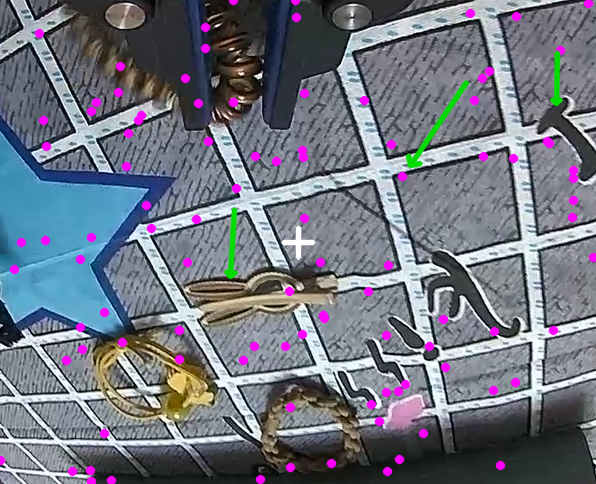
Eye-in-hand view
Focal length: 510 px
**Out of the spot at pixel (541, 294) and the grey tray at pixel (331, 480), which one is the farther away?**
The grey tray at pixel (331, 480).

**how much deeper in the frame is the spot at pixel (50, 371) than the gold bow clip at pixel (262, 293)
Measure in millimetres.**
45 millimeters.

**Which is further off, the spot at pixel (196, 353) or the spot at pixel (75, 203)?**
The spot at pixel (196, 353).

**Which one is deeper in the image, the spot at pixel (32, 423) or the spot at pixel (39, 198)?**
The spot at pixel (32, 423).

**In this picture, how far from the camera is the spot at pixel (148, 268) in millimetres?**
179 millimeters.

